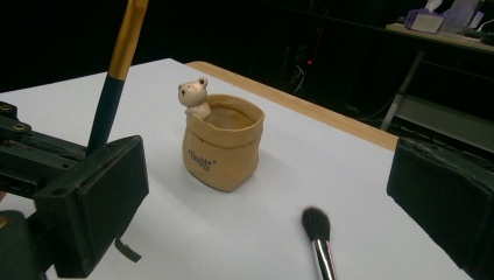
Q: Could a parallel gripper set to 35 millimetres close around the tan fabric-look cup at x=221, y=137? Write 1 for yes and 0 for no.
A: 0
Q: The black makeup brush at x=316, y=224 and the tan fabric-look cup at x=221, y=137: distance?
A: roughly 113 millimetres
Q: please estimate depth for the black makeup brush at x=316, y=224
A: roughly 222 millimetres
